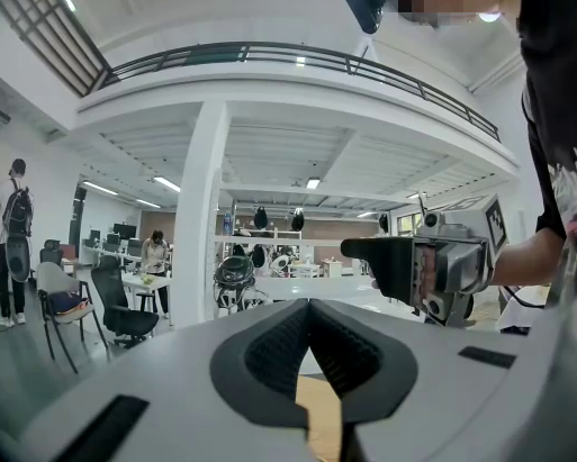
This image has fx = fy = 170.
Query: Between the surface at (288,137) and the surface at (462,190), which is nearer the lens?
Result: The surface at (288,137)
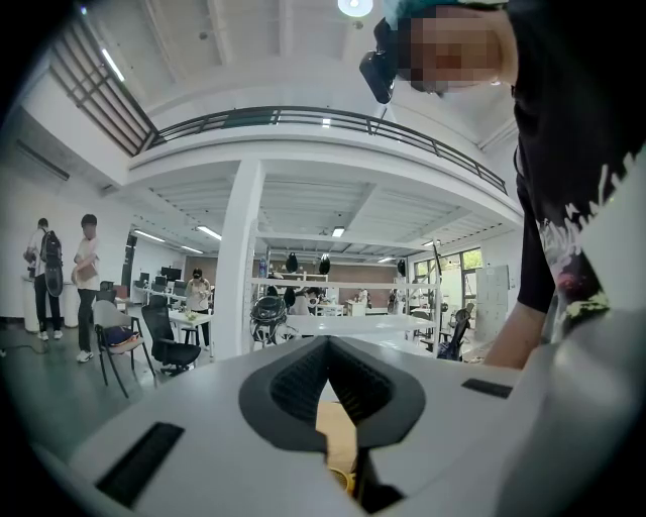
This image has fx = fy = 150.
Query: Between the surface at (395,234) and the surface at (426,233), which is nearer the lens?
Result: The surface at (426,233)
